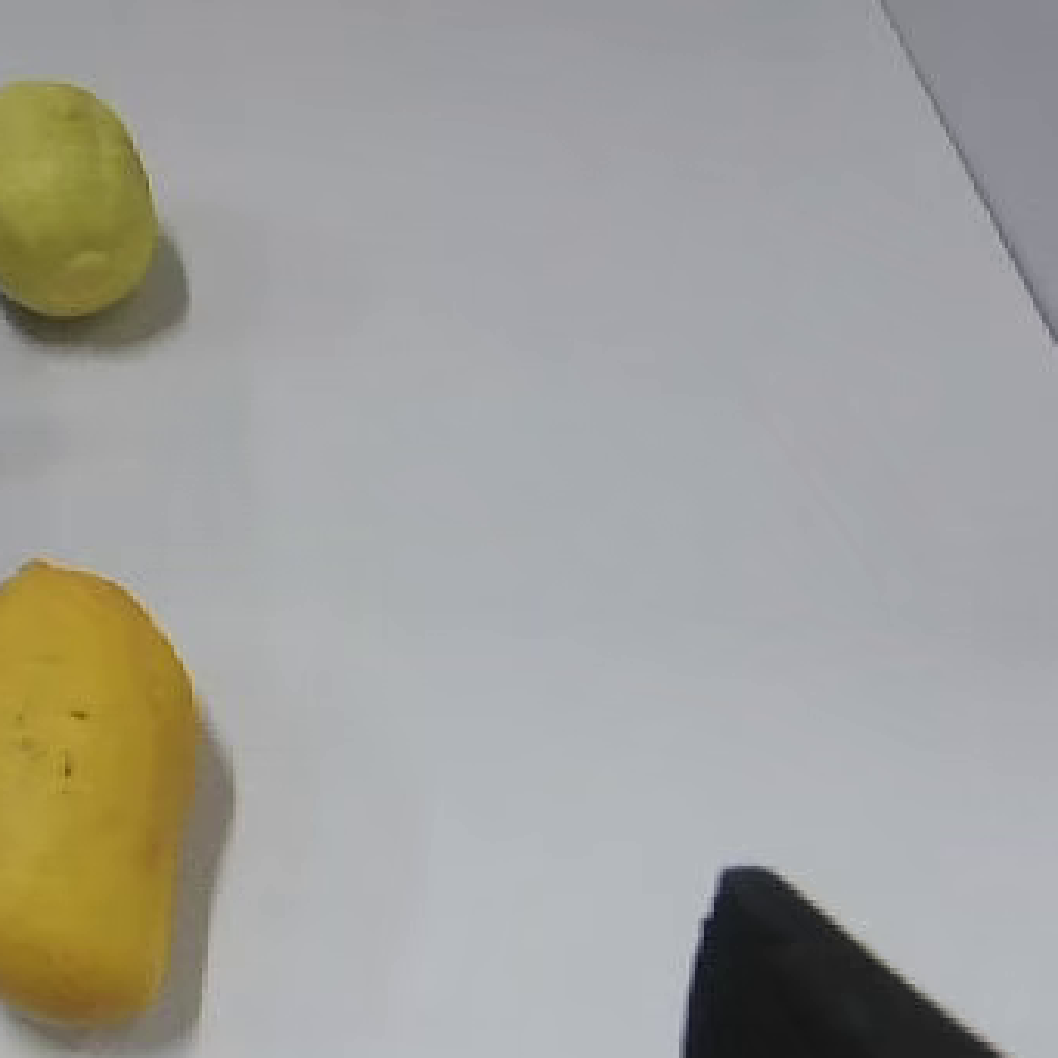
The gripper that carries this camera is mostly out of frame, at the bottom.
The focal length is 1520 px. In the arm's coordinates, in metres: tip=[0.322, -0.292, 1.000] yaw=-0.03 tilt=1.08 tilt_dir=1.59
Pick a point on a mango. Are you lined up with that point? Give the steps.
Mango: at (63, 792)
Going straight down, the gripper lands: below the picture
Error right in the picture ≈ -0.064 m
Error up in the picture ≈ 0.118 m
Picture right, in the arm's axes = (cos(yaw), sin(yaw)) = (cos(-0.03), sin(-0.03)) = (1.000, -0.030)
Picture up, in the arm's axes = (-sin(yaw), cos(yaw)) = (0.030, 1.000)
Move = error right × picture right + error up × picture up = -0.064 × (1.000, -0.030) + 0.118 × (0.030, 1.000) = (-0.060, 0.120) m
Goal = tip + move = (0.322, -0.292) + (-0.060, 0.120) = (0.262, -0.172) m
Distance to move = √((-0.060)² + 0.120²) = 0.134 m
Lined up (within 0.02 m)? 0.134 ≥ 0.02, so no
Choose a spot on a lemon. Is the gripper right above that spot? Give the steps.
Lemon: at (57, 197)
Going straight down, the gripper lands: below the picture
Error right in the picture ≈ -0.085 m
Error up in the picture ≈ 0.321 m
Picture right, in the arm's axes = (cos(yaw), sin(yaw)) = (cos(-0.03), sin(-0.03)) = (1.000, -0.030)
Picture up, in the arm's axes = (-sin(yaw), cos(yaw)) = (0.030, 1.000)
Move = error right × picture right + error up × picture up = -0.085 × (1.000, -0.030) + 0.321 × (0.030, 1.000) = (-0.075, 0.324) m
Goal = tip + move = (0.322, -0.292) + (-0.075, 0.324) = (0.247, 0.032) m
Distance to move = √((-0.075)² + 0.324²) = 0.333 m
Lined up (within 0.02 m)? 0.333 ≥ 0.02, so no
